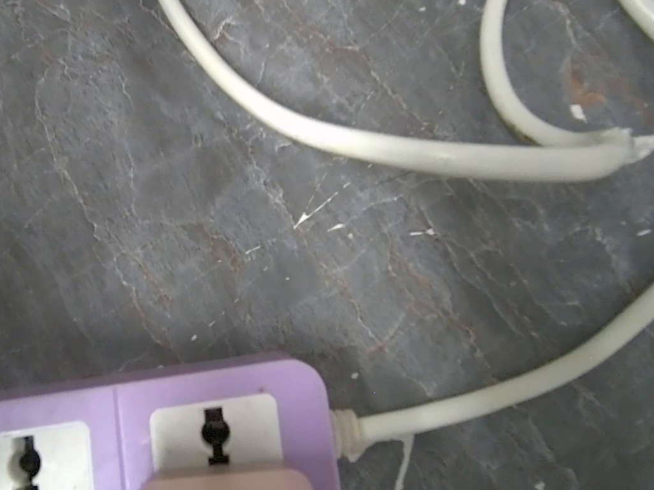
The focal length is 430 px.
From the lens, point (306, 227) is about 15.1 centimeters away.
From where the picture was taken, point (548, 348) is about 16.6 centimeters away.
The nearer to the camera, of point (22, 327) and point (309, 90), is point (22, 327).
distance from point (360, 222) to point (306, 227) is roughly 1.9 centimeters
